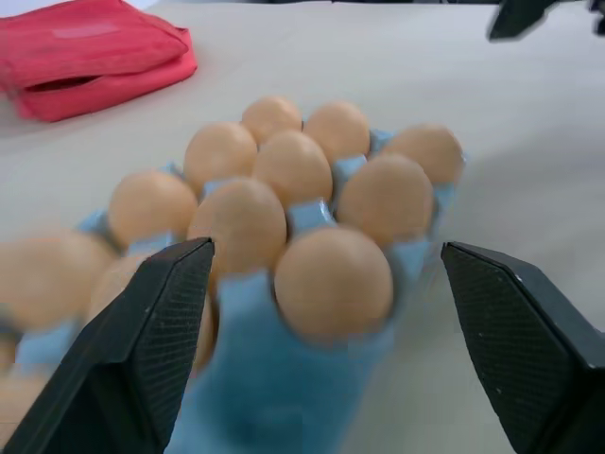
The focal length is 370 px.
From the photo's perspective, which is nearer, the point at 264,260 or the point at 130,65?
the point at 264,260

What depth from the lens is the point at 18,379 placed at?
0.116 m

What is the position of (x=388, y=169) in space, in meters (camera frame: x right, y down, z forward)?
(0.038, -0.026, 0.163)

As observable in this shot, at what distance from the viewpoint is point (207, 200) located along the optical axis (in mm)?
149

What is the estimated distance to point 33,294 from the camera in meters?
0.130

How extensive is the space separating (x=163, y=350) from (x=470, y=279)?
0.226 ft

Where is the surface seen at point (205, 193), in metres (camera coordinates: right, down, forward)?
(-0.046, -0.017, 0.175)

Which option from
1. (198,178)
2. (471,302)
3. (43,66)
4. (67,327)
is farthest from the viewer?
(43,66)

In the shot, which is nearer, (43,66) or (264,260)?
(264,260)

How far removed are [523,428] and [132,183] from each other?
0.159 meters

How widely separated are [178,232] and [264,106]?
0.324 feet

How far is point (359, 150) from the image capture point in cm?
21.0

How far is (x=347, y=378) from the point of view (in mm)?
113

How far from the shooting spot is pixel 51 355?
0.397ft

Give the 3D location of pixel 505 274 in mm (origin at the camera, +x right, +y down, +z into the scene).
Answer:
(41, 9, 74)

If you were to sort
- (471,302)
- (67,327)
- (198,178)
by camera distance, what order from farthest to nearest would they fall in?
(198,178), (67,327), (471,302)

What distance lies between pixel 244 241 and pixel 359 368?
2.32 inches

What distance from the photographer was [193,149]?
0.618ft

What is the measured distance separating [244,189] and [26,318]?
8.9cm

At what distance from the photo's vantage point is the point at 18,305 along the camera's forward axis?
0.128 metres

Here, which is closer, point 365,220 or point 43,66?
point 365,220

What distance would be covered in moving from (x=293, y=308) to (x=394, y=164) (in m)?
0.082

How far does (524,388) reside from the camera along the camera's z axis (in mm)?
67
